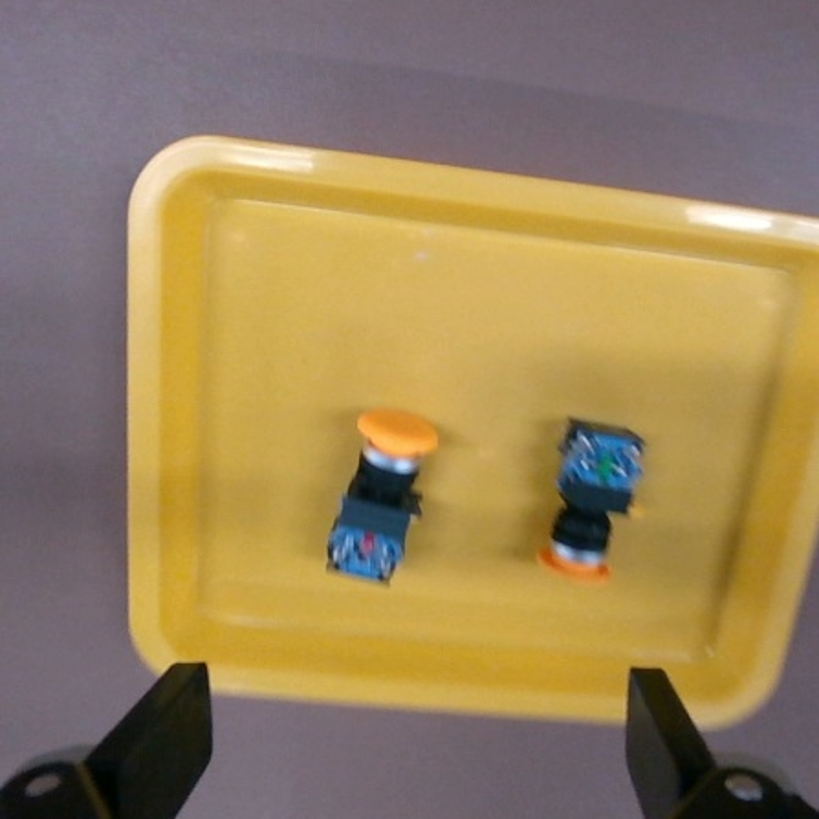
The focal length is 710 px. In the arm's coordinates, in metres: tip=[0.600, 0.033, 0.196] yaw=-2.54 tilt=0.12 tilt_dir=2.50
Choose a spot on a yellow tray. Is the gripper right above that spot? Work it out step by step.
Yellow tray: at (316, 288)
Going straight down, the gripper lands at: (432, 450)
Gap right in the picture ≈ -0.053 m
Gap up in the picture ≈ 0.081 m
Picture right, in the arm's axes = (cos(yaw), sin(yaw)) = (cos(-2.54), sin(-2.54)) = (-0.824, -0.566)
Picture up, in the arm's axes = (-sin(yaw), cos(yaw)) = (0.566, -0.824)
Move = gap right · picture right + gap up · picture up = -0.053 · (-0.824, -0.566) + 0.081 · (0.566, -0.824) = (0.090, -0.037) m
New position = tip + move = (0.600, 0.033) + (0.090, -0.037) = (0.690, -0.004) m
Length of the move = √(0.090² + (-0.037)²) = 0.097 m
Lined up (within 0.02 m)? 0.097 ≥ 0.02, so no
